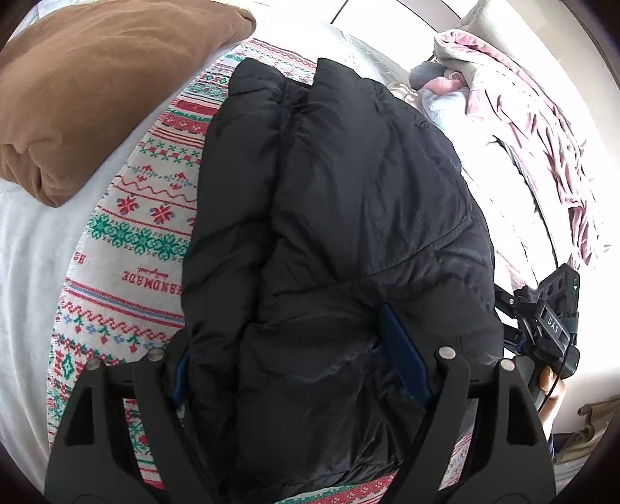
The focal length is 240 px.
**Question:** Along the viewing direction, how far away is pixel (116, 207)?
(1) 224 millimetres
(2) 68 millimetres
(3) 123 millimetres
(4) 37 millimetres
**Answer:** 3

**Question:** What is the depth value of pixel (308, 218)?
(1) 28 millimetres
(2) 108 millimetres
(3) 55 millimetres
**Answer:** 2

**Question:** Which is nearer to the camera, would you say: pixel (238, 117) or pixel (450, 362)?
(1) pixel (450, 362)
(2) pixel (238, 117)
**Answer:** 1

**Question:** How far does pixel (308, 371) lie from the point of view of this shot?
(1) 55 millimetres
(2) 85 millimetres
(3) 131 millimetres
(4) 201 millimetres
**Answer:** 2

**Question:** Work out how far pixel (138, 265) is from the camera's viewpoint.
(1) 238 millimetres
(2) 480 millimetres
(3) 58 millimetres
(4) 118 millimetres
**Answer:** 4

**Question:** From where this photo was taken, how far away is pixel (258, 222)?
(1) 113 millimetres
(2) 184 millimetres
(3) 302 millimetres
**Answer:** 1

